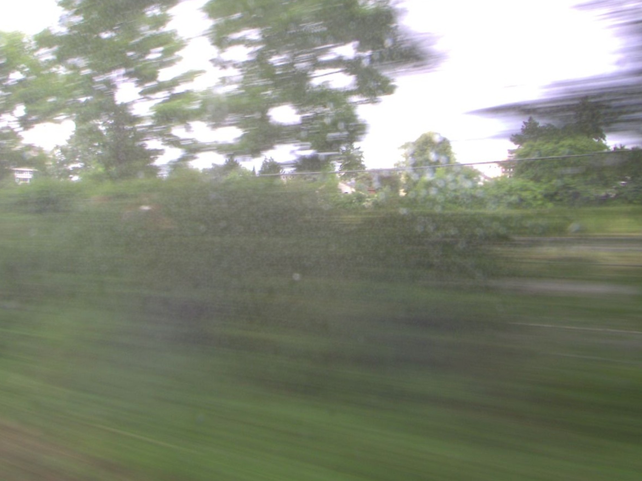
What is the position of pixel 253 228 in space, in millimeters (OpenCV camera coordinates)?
(-482, -79, 3783)

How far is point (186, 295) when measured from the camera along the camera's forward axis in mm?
3248

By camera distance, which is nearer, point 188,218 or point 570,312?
point 570,312

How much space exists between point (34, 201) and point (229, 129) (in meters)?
6.59

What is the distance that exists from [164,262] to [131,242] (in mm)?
262

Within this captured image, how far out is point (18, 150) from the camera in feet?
70.3

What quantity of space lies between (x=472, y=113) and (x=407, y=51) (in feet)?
2.64

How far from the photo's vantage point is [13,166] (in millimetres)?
21572

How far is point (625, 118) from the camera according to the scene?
257cm

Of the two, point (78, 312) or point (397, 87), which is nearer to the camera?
point (397, 87)

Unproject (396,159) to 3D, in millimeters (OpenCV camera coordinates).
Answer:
(474, -501, 3486)

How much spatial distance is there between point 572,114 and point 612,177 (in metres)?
0.33

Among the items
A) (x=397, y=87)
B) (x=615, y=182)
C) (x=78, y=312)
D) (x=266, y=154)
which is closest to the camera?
(x=615, y=182)

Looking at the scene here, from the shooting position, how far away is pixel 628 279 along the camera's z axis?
2840mm

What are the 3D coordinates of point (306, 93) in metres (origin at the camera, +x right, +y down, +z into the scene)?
(-0.08, -0.72, 2.74)

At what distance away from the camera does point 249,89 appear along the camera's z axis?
432 cm

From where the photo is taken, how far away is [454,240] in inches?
123

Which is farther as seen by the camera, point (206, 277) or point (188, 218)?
point (188, 218)

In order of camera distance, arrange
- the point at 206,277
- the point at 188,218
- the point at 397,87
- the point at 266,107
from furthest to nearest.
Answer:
the point at 266,107 → the point at 188,218 → the point at 206,277 → the point at 397,87

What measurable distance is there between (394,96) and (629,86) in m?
1.14

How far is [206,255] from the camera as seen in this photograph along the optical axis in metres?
3.23

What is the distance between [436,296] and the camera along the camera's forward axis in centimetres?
311

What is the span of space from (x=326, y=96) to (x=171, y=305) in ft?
6.13
